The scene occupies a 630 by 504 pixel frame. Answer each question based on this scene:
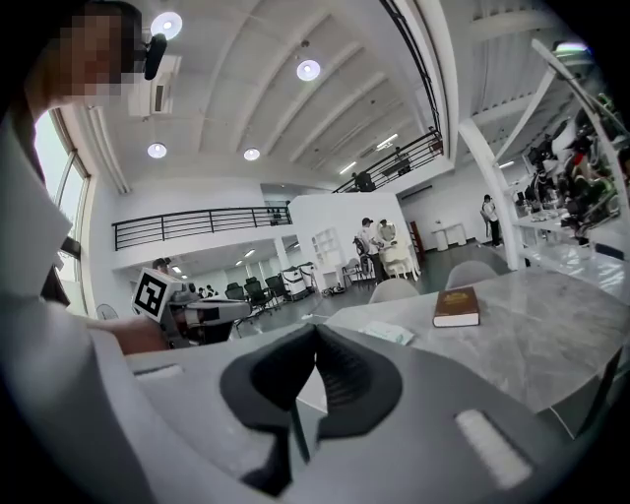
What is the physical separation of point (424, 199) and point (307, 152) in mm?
5690

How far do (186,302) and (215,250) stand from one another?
5321mm

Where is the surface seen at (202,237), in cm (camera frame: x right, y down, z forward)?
(-347.8, -40.0, 387.6)

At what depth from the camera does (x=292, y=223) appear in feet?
20.688

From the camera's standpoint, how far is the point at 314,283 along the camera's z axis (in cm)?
506.6

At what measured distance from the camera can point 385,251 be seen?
3.415 metres

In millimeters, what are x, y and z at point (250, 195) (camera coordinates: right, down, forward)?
(-2626, -2230, 5463)

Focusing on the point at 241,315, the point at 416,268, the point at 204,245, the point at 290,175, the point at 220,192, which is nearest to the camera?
the point at 241,315

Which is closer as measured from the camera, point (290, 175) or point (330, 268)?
point (330, 268)

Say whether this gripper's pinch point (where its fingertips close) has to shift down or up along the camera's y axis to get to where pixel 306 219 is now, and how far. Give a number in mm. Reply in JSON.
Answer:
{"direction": "up", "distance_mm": 1244}

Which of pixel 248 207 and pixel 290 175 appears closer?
pixel 248 207

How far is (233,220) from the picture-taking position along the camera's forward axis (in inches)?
189.96

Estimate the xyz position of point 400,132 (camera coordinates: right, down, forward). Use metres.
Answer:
(4.396, -6.182, 5.861)

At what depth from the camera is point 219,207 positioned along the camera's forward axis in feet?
15.169

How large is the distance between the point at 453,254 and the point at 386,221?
2455 mm

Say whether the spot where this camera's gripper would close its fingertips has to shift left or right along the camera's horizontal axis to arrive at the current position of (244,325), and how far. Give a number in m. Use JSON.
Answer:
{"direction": "left", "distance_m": 1.861}

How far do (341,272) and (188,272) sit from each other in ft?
22.060

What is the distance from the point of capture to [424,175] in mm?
3678

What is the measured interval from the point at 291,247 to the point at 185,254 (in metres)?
4.861

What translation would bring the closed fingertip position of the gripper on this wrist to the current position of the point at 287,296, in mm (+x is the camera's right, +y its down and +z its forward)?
(-917, 1474, 4624)

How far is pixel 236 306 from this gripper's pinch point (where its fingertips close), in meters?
0.167

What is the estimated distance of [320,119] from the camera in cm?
490.6

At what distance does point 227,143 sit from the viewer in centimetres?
453.1

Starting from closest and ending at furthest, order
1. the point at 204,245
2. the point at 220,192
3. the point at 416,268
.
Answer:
the point at 416,268, the point at 204,245, the point at 220,192

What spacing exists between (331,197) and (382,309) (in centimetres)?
432.0

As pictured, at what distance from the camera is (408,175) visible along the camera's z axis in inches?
158.51
